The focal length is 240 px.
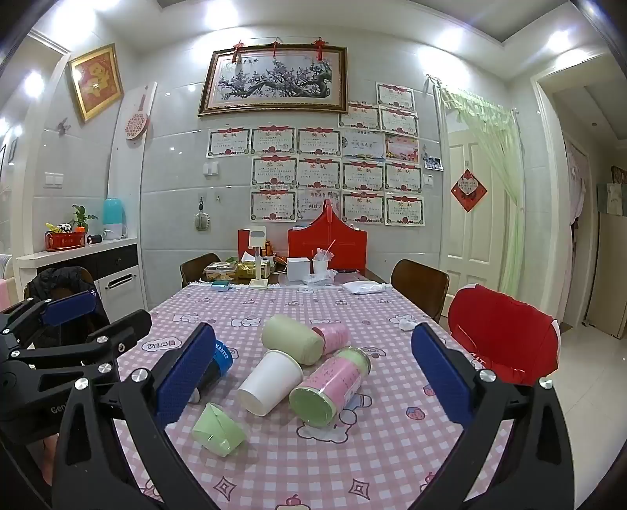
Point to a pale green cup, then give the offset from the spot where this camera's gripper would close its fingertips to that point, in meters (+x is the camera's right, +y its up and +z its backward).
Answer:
[292,339], offset (-0.035, -0.111, -0.280)

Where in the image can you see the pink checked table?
[373,462]

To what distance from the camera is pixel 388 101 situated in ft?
4.33

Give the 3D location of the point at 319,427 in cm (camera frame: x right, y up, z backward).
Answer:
(1.0, -22.9, -26.5)

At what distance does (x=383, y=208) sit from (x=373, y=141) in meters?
0.43

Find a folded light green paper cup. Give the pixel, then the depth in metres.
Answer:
(218, 430), 0.197 metres

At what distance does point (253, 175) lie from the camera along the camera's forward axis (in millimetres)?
1361

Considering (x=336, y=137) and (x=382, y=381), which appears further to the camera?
(x=336, y=137)

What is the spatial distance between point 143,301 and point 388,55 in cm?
251.3

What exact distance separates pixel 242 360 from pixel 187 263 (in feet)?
2.33

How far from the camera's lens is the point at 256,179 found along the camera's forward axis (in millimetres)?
1366

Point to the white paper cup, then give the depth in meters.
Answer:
[269, 383], 0.291 meters

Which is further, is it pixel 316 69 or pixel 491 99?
pixel 491 99

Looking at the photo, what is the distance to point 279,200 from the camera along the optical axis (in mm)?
1393

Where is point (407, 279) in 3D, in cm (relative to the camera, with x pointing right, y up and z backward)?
(44.0, -10.5, -105.3)

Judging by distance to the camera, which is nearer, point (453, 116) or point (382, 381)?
point (382, 381)

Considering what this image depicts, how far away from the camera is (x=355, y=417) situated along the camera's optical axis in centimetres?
28.3

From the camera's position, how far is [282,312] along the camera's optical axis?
0.68 metres

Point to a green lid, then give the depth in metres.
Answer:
[312, 407], 0.262 metres

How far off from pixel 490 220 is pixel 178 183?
2563mm

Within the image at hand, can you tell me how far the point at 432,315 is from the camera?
0.81 m

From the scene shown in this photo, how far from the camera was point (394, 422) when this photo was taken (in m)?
0.26
